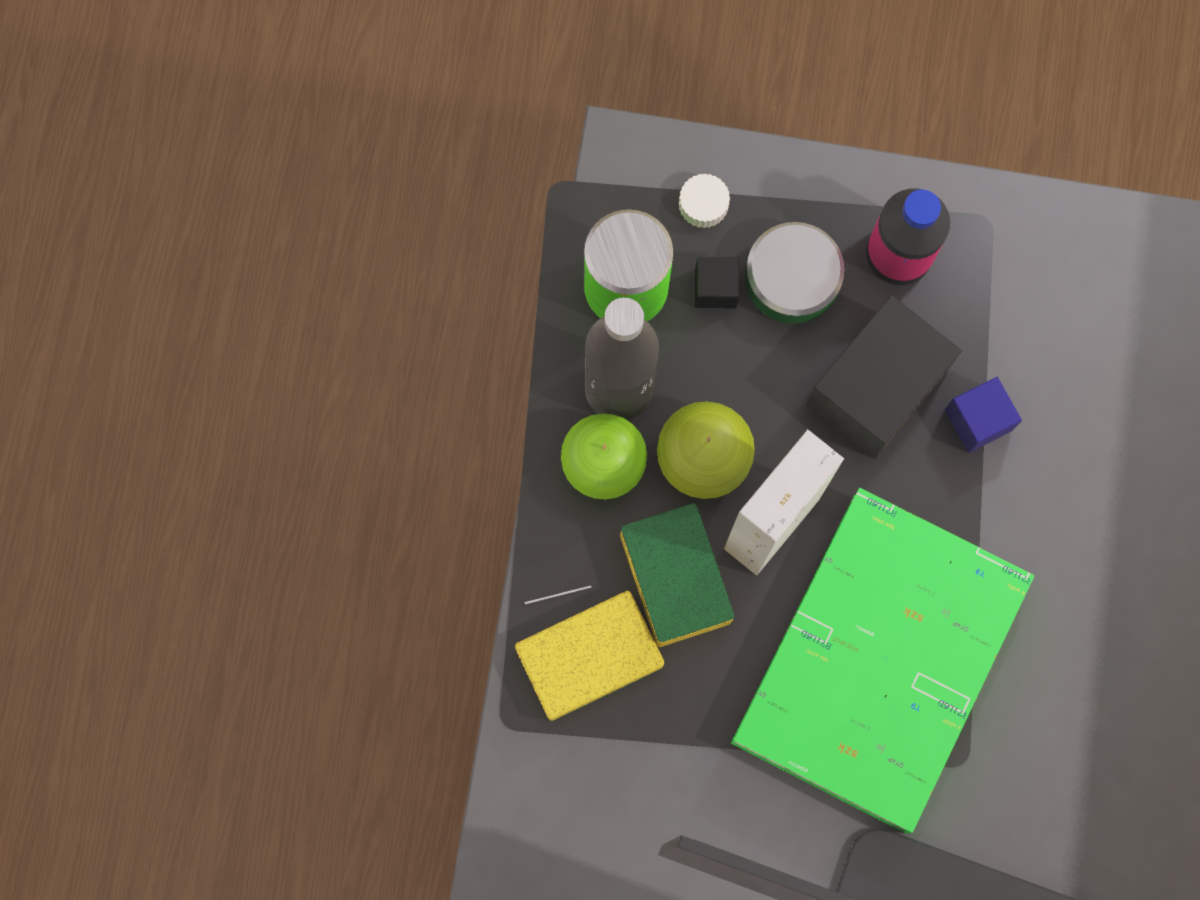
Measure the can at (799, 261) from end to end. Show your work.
Physical size ≈ 9.0 cm
Endpoints: (771, 318), (816, 227)
Size in pixels = √((816 − 771)² + (318 − 227)²) = 102 px
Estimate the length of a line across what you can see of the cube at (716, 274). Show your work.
Physical size ≈ 4.3 cm
Endpoints: (716, 257), (716, 307)
Size in pixels = 307 − 257 = 50 px
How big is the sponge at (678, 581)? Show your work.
Physical size ≈ 10.5 cm
Endpoints: (657, 515), (696, 634)
Size in pixels = √((696 − 657)² + (634 − 515)²) = 125 px
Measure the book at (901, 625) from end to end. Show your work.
Physical size ≈ 24.3 cm
Endpoints: (820, 789), (948, 532)
Size in pixels = √((948 − 820)² + (789 − 532)²) = 287 px
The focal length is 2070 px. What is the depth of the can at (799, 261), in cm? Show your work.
Depth = focal length × physical size / size in pixels = 2070 × 9.0 / 102 = 182.6 cm
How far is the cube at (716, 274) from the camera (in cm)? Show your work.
Depth = focal length × physical size / size in pixels = 2070 × 4.3 / 50 = 178.0 cm
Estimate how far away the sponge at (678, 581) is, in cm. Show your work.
Depth = focal length × physical size / size in pixels = 2070 × 10.5 / 125 = 173.9 cm
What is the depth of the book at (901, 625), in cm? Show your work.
Depth = focal length × physical size / size in pixels = 2070 × 24.3 / 287 = 175.3 cm
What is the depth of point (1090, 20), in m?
2.824
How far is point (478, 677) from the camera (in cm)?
263.1
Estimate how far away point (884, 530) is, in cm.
175.1
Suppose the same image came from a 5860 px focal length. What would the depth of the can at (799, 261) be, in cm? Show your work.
Depth = focal length × physical size / size in pixels = 5860 × 9.0 / 102 = 517.1 cm
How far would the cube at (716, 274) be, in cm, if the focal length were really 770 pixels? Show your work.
Depth = focal length × physical size / size in pixels = 770 × 4.3 / 50 = 66.2 cm
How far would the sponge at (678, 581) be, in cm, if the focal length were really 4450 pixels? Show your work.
Depth = focal length × physical size / size in pixels = 4450 × 10.5 / 125 = 373.8 cm
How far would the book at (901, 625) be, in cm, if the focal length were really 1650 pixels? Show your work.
Depth = focal length × physical size / size in pixels = 1650 × 24.3 / 287 = 139.7 cm
